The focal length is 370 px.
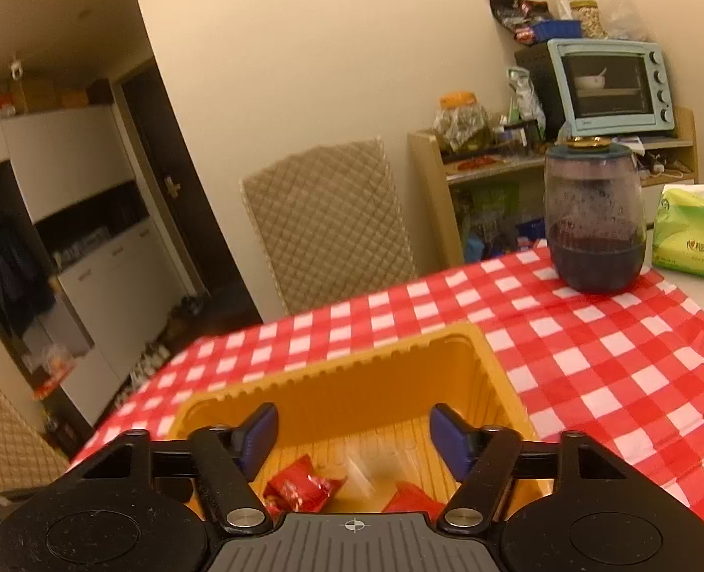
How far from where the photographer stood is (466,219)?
1.020m

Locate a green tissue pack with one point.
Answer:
(698,241)

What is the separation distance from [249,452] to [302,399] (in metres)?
0.213

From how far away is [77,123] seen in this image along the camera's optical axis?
6.572 ft

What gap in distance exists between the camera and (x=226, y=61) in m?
1.083

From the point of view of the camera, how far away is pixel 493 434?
90 mm

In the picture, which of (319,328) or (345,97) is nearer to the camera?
(319,328)

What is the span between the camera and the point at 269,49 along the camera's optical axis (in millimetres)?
1070

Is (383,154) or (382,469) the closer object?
(382,469)

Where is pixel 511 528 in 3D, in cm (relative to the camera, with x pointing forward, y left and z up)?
(4.8, -2.7, -4.0)

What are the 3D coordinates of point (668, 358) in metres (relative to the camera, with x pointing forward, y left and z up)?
(0.240, -0.287, -0.057)

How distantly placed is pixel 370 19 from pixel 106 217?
8.070 feet

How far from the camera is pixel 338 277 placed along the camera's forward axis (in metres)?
1.125

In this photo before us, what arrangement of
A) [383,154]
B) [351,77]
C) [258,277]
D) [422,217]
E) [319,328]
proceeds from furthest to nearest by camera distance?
[258,277] → [422,217] → [351,77] → [383,154] → [319,328]

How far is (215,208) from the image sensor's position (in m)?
1.302

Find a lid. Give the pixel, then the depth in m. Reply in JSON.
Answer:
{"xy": [589, 150], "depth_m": 0.317}

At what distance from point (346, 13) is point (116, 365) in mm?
2302

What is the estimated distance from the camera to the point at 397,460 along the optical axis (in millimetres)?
264

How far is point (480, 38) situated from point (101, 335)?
8.242ft
